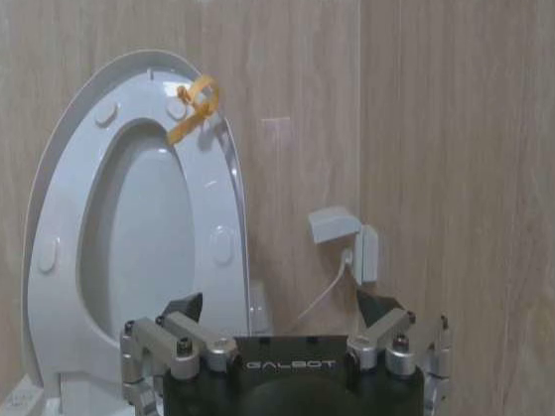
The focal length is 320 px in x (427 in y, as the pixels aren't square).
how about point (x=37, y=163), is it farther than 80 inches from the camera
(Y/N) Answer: N
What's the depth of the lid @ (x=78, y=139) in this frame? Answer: roughly 22.8 inches
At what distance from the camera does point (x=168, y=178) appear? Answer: roughly 23.8 inches
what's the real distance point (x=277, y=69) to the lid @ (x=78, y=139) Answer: roughly 19.9 inches
